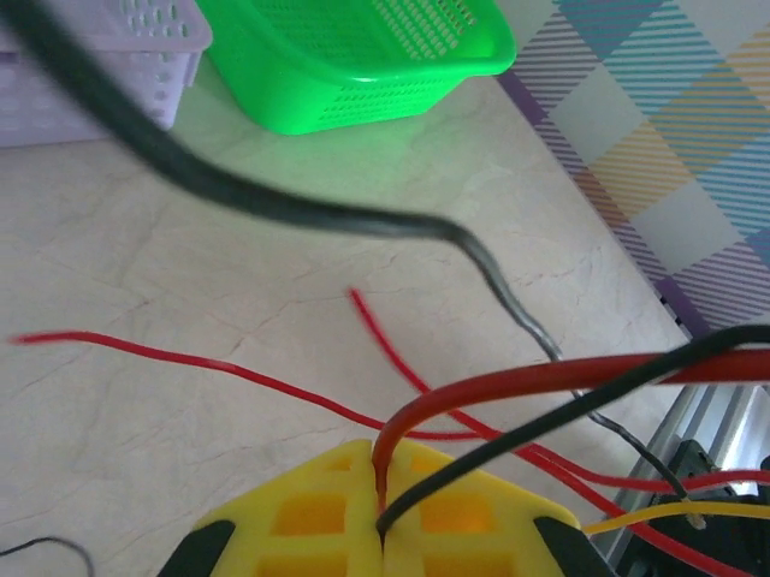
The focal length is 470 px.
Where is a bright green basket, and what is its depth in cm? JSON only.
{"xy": [308, 65], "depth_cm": 26.3}
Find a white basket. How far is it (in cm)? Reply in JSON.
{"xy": [150, 42], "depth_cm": 23.4}
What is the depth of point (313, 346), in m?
0.294
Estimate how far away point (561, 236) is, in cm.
48.8
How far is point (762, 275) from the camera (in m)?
0.530
